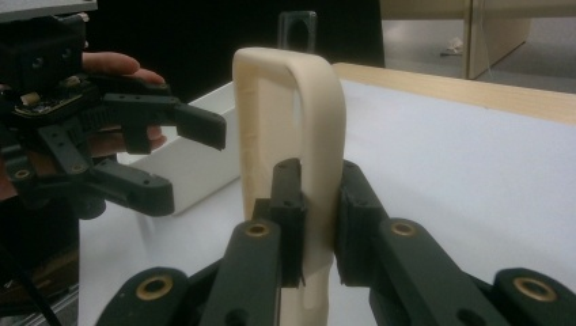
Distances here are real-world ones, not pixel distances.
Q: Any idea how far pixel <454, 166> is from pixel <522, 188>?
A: 0.059 metres
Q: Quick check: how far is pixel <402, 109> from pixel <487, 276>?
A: 0.256 metres
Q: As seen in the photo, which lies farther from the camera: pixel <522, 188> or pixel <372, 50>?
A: pixel <372, 50>
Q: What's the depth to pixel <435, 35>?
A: 2.346 metres
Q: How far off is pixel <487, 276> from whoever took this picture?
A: 0.212 metres
